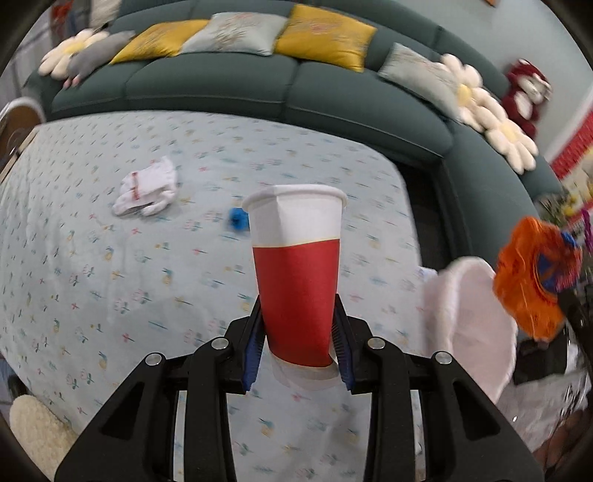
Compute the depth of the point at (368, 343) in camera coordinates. 7.1 cm
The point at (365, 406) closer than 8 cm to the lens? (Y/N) N
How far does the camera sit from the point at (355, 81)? 70.8 cm
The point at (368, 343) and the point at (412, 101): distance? 102.1 cm
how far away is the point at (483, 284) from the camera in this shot 31.9 cm
